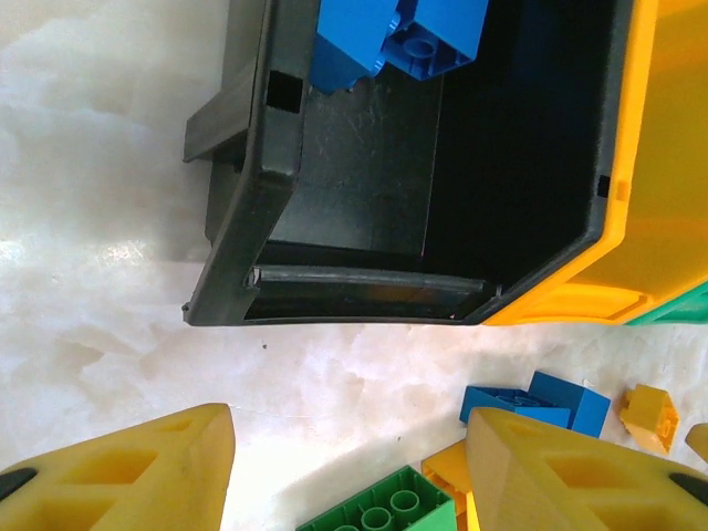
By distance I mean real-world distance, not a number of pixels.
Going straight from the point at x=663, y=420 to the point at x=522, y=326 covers 15.9 cm.
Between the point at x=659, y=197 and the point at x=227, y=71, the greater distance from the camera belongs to the point at x=659, y=197.
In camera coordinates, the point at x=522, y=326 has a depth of 25.3 cm.
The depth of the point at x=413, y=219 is 19.8 cm.
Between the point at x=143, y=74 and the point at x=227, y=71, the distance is 2.6 cm.
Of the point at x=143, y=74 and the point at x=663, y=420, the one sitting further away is the point at x=663, y=420.
